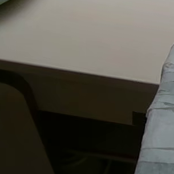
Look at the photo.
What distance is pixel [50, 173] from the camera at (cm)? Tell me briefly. From the viewpoint of this photo, pixel [50, 173] is 52.2 centimeters away.
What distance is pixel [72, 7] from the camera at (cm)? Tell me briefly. From the viewpoint of this photo, pixel [72, 7] is 38.1 centimeters away.
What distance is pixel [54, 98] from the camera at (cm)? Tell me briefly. From the viewpoint of this photo, pixel [54, 98] is 38.3 centimeters away.
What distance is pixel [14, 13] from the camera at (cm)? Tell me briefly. From the viewpoint of this photo, pixel [14, 13] is 38.1 centimeters away.
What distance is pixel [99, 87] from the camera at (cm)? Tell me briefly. From the viewpoint of this photo, pixel [99, 87] is 34.6 centimeters away.
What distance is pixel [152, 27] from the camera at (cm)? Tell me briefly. From the viewpoint of this photo, pixel [152, 27] is 35.7 centimeters away.
